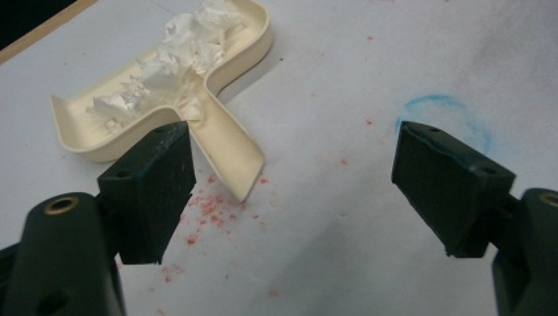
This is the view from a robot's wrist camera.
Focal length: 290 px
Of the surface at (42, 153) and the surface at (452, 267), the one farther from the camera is the surface at (42, 153).
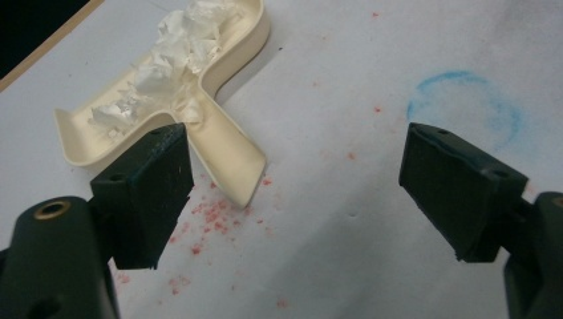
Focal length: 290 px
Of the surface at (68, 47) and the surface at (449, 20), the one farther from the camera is the surface at (68, 47).
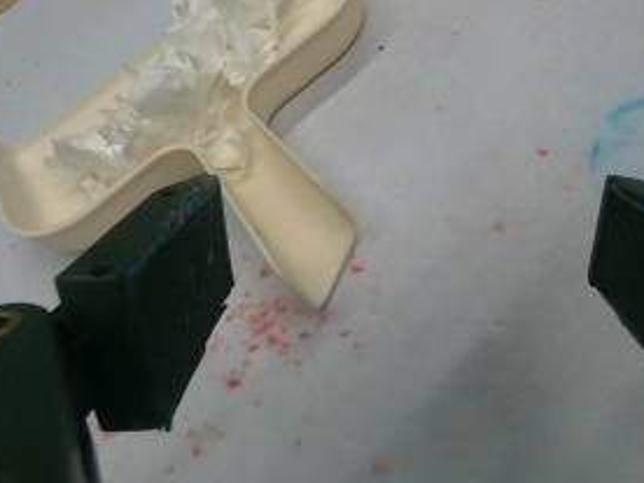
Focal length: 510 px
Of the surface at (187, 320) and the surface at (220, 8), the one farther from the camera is the surface at (220, 8).
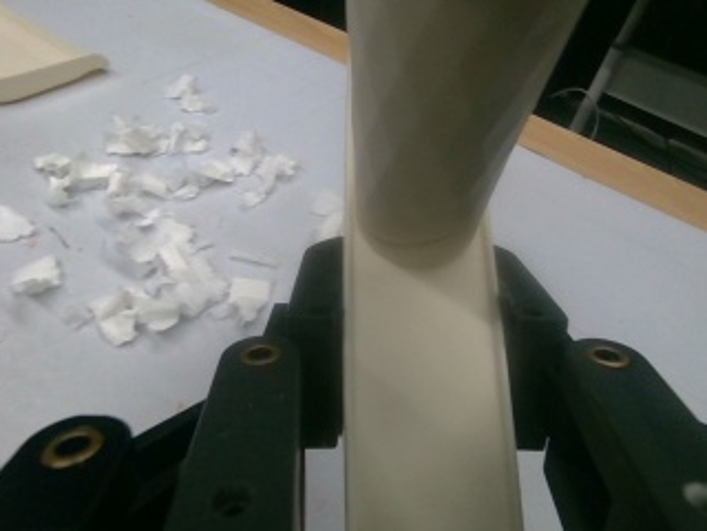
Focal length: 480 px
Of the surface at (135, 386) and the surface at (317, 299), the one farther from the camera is the surface at (135, 386).
